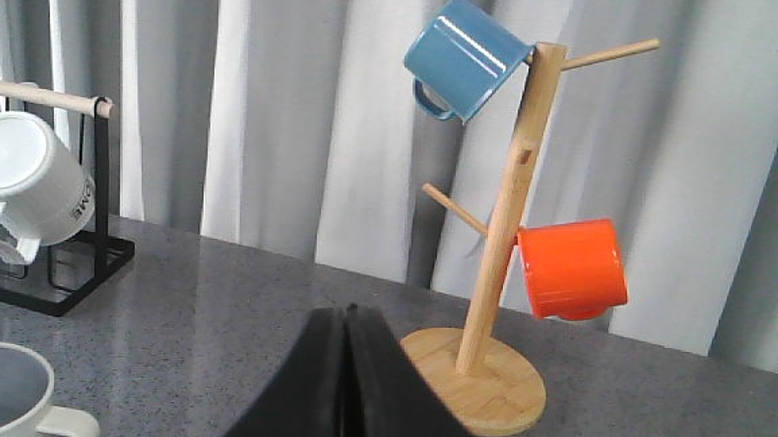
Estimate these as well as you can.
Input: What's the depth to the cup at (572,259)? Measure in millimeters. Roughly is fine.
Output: 490
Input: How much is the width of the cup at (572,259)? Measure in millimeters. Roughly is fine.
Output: 69
